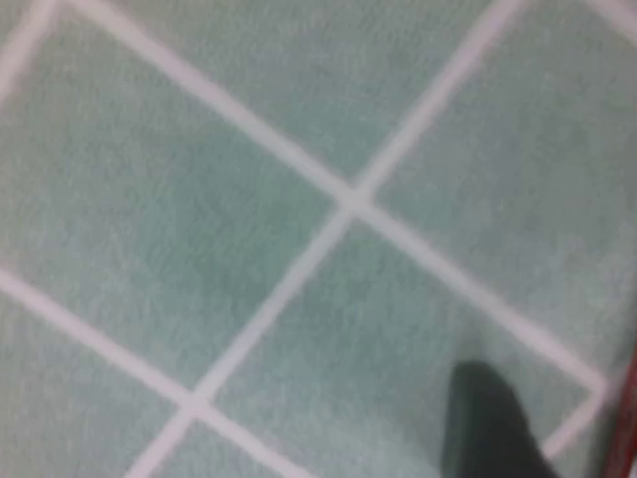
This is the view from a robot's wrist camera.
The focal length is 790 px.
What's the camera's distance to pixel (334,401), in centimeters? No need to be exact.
13 centimeters.

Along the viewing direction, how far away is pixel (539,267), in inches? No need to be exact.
5 inches.

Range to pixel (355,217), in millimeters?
122 millimeters.

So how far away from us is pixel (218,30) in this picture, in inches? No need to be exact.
5 inches.

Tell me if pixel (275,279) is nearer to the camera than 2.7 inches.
No.

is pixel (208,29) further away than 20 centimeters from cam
No.

